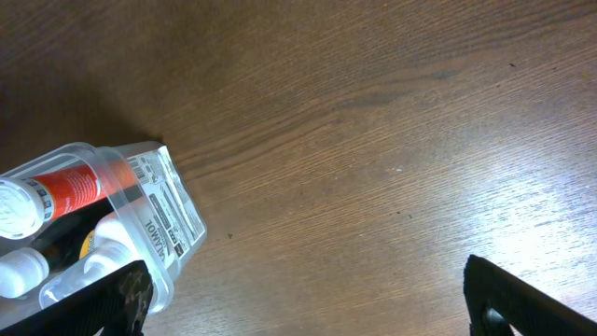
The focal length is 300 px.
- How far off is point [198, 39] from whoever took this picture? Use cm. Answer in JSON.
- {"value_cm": 26.8}
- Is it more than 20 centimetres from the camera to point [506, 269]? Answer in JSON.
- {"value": true}
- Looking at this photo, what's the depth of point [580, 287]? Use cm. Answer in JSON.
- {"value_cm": 27.4}
